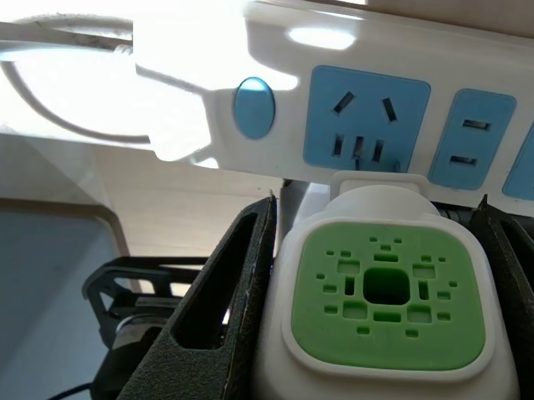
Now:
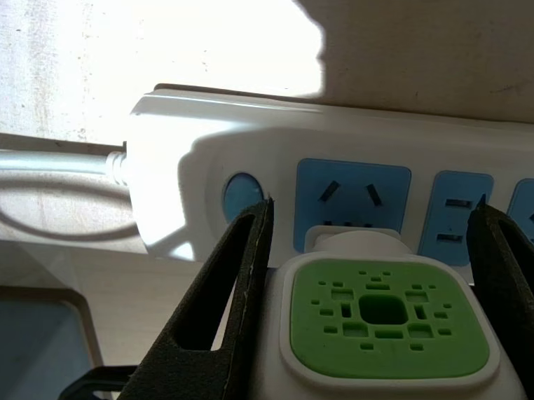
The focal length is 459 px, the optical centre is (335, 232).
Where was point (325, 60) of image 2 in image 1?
out of view
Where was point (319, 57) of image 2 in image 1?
out of view
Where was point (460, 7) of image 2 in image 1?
out of view
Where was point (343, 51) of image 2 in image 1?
out of view
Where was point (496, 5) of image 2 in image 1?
out of view
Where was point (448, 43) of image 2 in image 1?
out of view
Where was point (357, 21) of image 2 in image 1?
out of view
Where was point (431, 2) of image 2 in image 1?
out of view
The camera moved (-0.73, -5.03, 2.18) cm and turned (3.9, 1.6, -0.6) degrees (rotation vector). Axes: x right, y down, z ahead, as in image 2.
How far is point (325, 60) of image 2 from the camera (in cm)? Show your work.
Same point in image 1: out of view, so can't triangulate
Depth by eye ≈ 16.1 cm
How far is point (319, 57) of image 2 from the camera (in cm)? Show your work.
Same point in image 1: out of view, so can't triangulate
Depth by eye ≈ 16.0 cm
